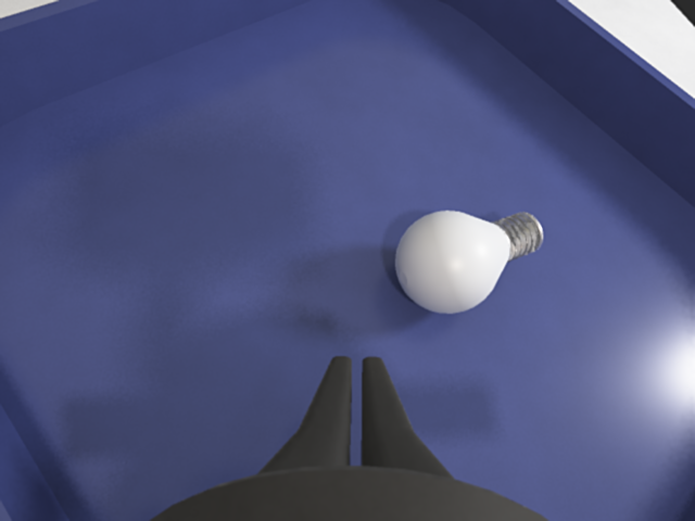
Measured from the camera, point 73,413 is 152 millimeters away.
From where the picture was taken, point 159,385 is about 160 millimeters away.
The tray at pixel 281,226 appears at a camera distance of 195 millimeters.
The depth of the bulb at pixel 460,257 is 160 millimeters.
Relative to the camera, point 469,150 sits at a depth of 232 millimeters.
